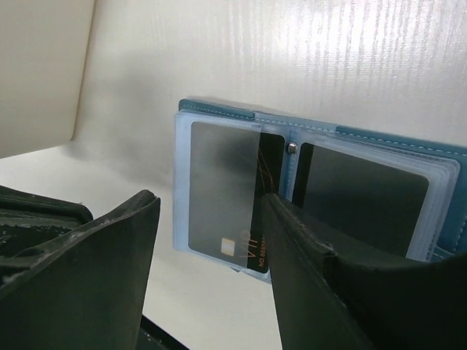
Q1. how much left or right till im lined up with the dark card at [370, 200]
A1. Right 6.9 cm

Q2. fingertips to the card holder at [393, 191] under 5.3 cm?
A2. No

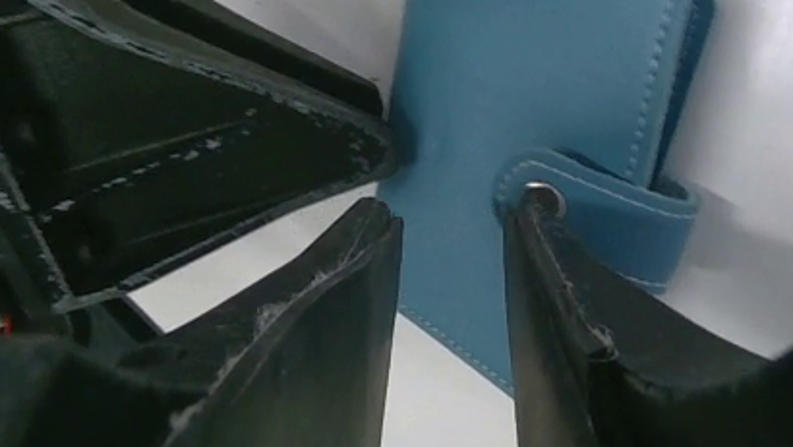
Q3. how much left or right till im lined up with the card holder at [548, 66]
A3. Right 2.1 cm

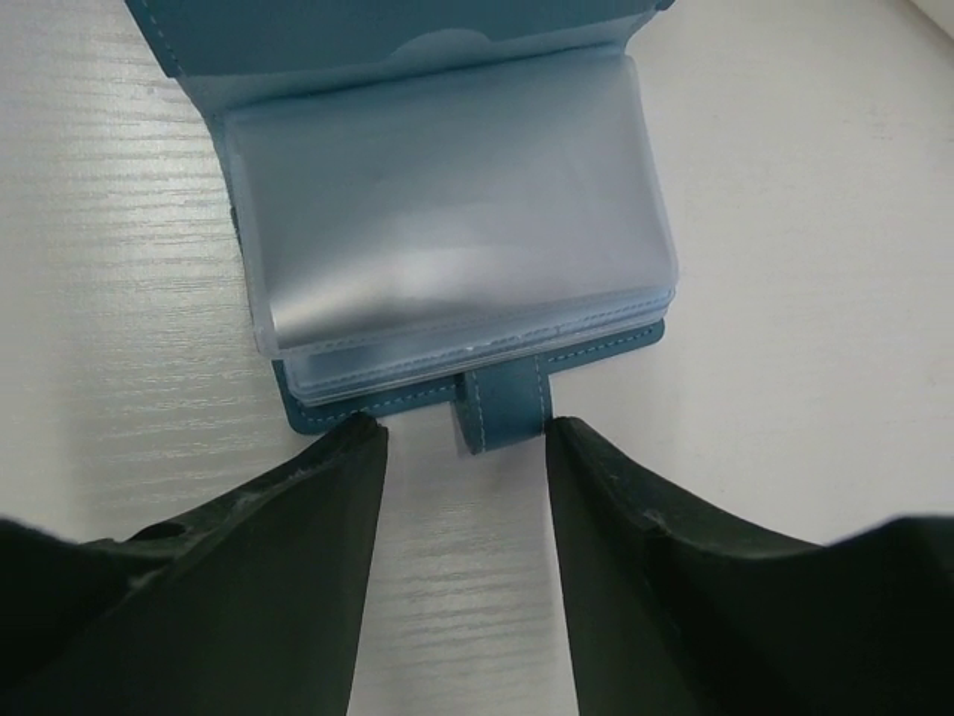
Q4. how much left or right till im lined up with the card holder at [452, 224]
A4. Left 0.2 cm

